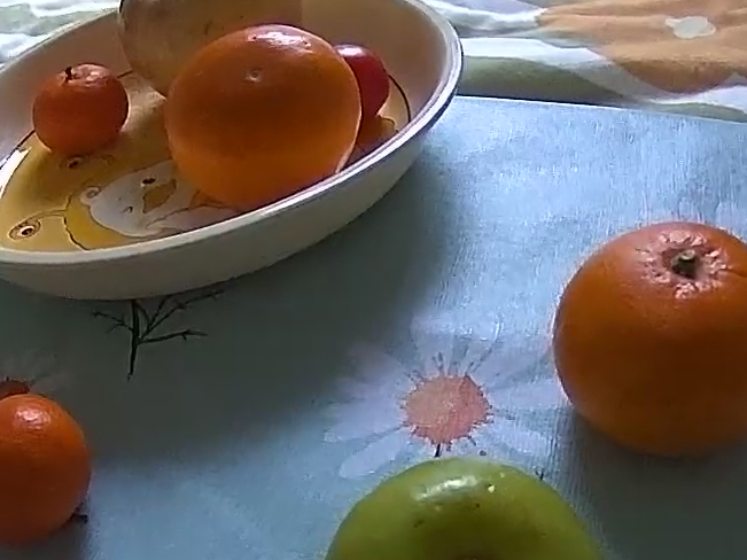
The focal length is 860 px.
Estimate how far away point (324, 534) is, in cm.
19.2
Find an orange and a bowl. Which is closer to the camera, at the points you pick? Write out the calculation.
Orange: pixel (676, 325), depth ≈ 17.9 cm
Bowl: pixel (108, 222), depth ≈ 26.7 cm
Comparison: 17.9 < 26.7
Closer to the camera: orange
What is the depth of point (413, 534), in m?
0.12
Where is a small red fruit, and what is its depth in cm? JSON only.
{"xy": [83, 107], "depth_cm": 28.5}
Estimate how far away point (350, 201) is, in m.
0.24
